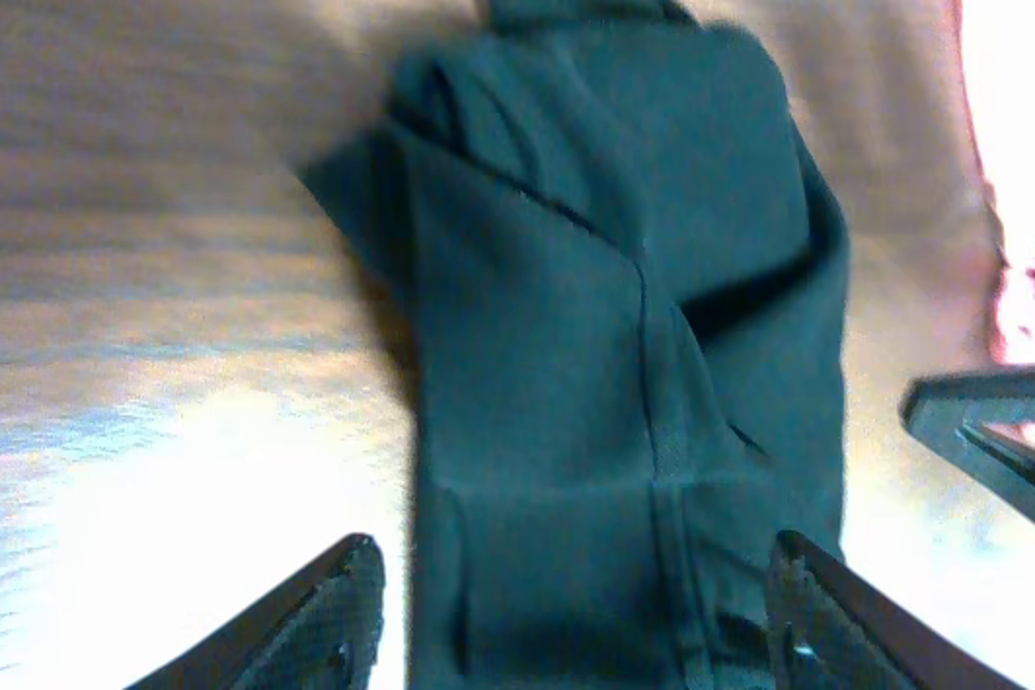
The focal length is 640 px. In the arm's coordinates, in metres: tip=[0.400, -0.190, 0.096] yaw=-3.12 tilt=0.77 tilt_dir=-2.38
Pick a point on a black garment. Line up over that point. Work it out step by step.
Black garment: pixel (581, 201)
Spot straight below the gripper: (345, 466)
Error right in the image ≈ 0.049 m
Error up in the image ≈ 0.074 m
Image right, in the arm's axes = (cos(yaw), sin(yaw)) = (cos(-3.12), sin(-3.12)) = (-1.000, -0.022)
Image up, in the arm's axes = (-sin(yaw), cos(yaw)) = (0.022, -1.000)
Move = error right × image right + error up × image up = 0.049 × (-1.000, -0.022) + 0.074 × (0.022, -1.000) = (-0.047, -0.075) m
Target = tip + move = (0.400, -0.190) + (-0.047, -0.075) = (0.353, -0.265) m
Length of the move = √((-0.047)² + (-0.075)²) = 0.089 m
Lined up before moving (within 0.02 m)? 0.089 ≥ 0.02, so no
